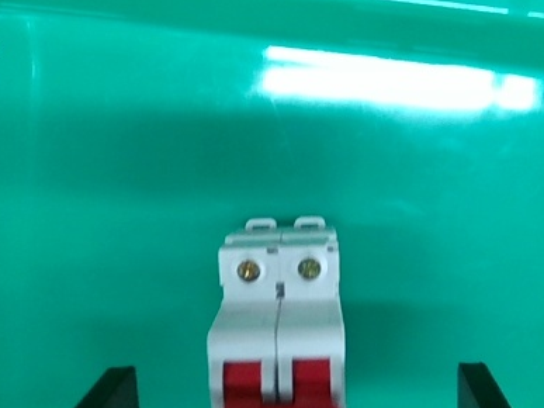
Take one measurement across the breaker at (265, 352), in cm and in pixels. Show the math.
Actual size ≈ 3.7 cm
Edges: (208, 355), (343, 350)
Size in the image = √((343 − 208)² + (355 − 350)²) = 135 px
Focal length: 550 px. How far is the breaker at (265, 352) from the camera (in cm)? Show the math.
Distance from the camera = focal length × actual size ÷ size in the image = 550 × 3.7 ÷ 135 = 15.1 cm
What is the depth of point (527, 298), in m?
0.209
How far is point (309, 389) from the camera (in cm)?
15.3
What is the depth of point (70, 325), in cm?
20.5
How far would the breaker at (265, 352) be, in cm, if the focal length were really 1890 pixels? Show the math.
Distance from the camera = focal length × actual size ÷ size in the image = 1890 × 3.7 ÷ 135 = 51.8 cm
